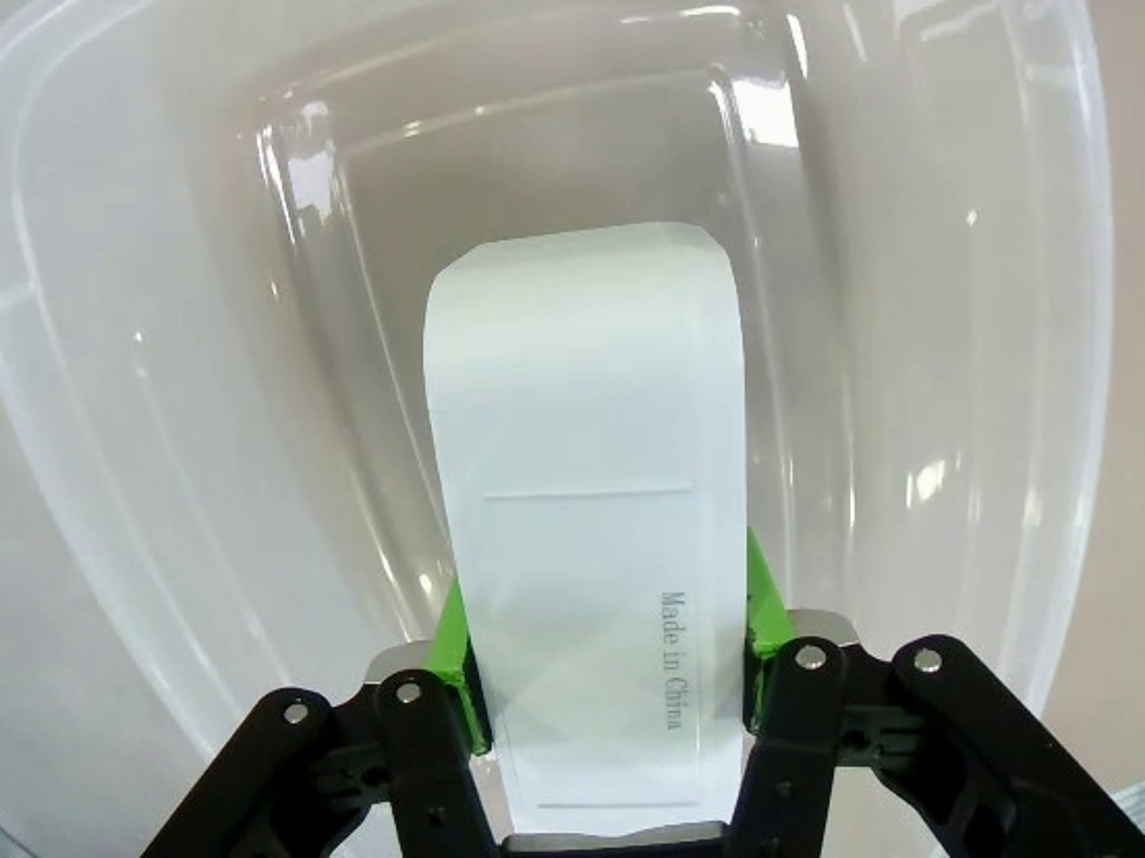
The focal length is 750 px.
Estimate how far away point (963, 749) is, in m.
0.084
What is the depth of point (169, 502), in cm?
18.8
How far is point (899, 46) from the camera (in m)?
0.179
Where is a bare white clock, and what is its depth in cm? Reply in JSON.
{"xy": [590, 485], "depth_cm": 11.0}
